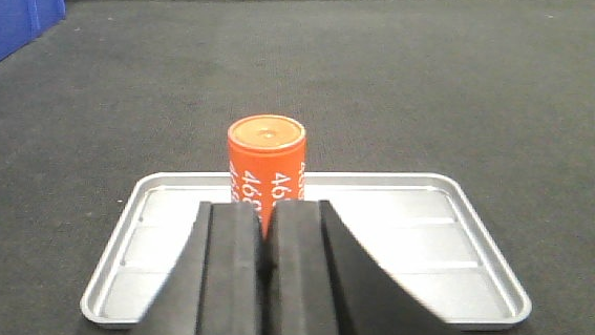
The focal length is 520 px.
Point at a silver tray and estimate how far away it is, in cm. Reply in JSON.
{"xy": [427, 228], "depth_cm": 34.6}
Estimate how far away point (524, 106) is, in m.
0.518
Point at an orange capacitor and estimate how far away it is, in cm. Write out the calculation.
Position in the image: (266, 164)
Edges: (231, 175), (303, 175)
Span in pixels = 303 - 231 = 72 px
True span ≈ 4.2 cm
Distance from the camera = focal length × true span / span in pixels = 520 × 4.2 / 72 = 30.3 cm
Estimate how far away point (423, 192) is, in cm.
38.4
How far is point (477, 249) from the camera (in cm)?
32.6
